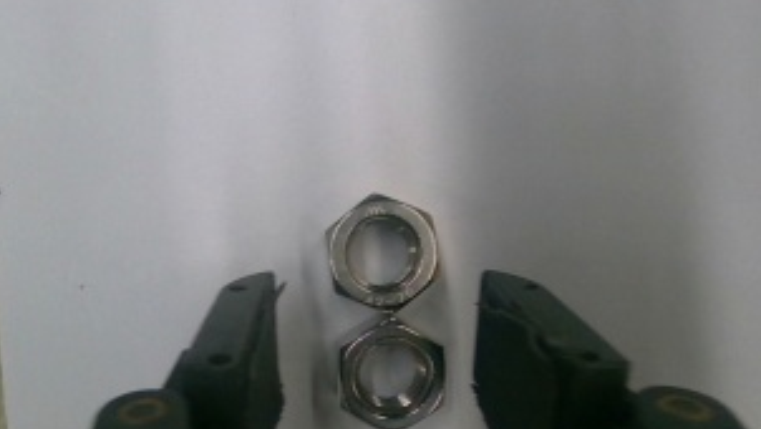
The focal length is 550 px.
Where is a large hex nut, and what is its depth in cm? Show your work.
Location: (379, 210)
Edge pixels: (383, 195), (383, 309)
Apparent size = 309 − 195 = 114 px
True size ≈ 2.3 cm
Depth = focal length × true size ÷ apparent size = 550 × 2.3 ÷ 114 = 11.1 cm
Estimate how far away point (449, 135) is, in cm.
11.6
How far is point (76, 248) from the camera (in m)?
0.116
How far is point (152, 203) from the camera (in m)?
0.116
